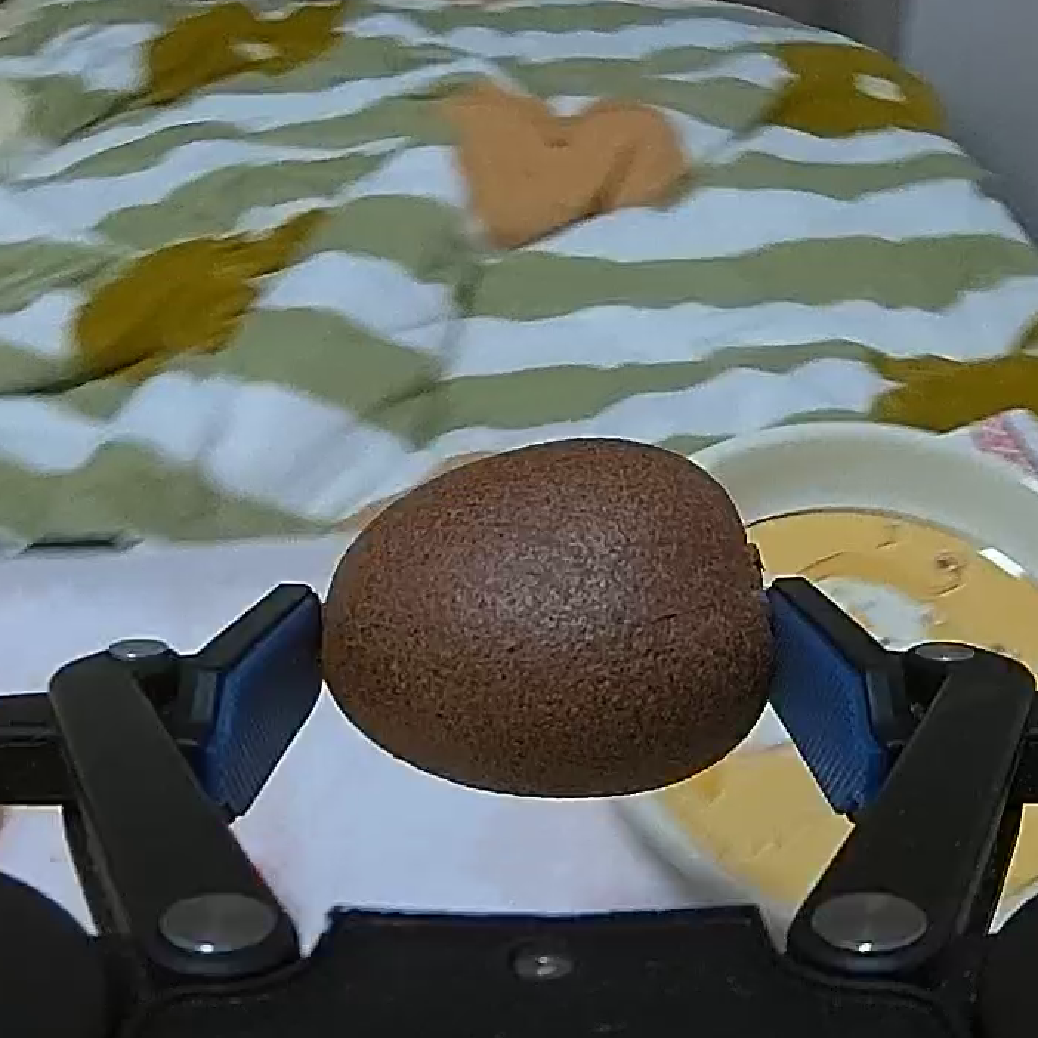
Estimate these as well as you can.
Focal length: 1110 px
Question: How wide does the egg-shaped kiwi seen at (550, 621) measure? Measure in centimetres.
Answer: approx. 5.6 cm

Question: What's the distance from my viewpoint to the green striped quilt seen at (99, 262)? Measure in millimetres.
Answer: approx. 798 mm

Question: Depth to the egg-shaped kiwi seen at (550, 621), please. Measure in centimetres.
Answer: approx. 12.6 cm

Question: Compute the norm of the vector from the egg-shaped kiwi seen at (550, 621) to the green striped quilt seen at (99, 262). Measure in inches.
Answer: approx. 29.9 in

